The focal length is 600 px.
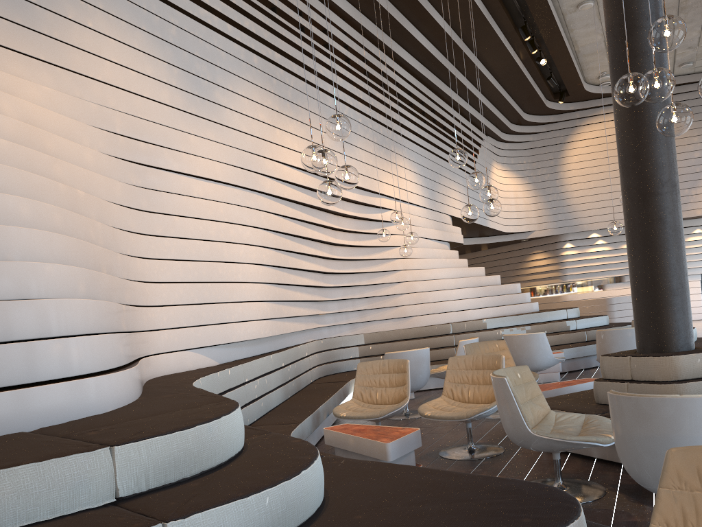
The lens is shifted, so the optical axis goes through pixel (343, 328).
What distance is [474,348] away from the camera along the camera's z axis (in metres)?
6.60

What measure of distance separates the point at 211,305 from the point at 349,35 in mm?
5165

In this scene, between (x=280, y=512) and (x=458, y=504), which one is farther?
(x=458, y=504)

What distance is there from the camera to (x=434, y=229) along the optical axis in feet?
34.9

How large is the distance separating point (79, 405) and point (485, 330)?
7.81 meters

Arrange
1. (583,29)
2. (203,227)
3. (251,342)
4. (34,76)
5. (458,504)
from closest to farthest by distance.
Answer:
1. (458,504)
2. (34,76)
3. (203,227)
4. (251,342)
5. (583,29)

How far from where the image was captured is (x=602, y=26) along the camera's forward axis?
37.8ft

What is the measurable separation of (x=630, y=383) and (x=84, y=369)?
139 inches

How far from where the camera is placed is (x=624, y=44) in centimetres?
425

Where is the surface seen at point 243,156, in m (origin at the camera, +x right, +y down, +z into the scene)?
(-0.96, -1.63, 5.74)

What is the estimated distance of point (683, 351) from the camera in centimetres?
418

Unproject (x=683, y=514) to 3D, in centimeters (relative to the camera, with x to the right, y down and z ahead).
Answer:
(92, 50, 164)

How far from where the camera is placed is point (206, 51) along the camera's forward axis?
17.7ft

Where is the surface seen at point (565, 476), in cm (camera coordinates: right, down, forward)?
(147, 98, 401)

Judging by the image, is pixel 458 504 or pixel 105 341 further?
pixel 105 341

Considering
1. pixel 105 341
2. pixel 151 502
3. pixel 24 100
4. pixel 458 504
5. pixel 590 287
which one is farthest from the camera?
pixel 590 287

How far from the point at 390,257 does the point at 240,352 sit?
398 cm

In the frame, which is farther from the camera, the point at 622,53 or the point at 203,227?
the point at 203,227

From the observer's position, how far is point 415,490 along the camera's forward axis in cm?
222

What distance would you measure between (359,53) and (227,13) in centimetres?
326

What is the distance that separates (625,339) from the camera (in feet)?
20.9

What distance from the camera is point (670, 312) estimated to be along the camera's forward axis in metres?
4.23

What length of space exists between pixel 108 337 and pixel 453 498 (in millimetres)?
1825
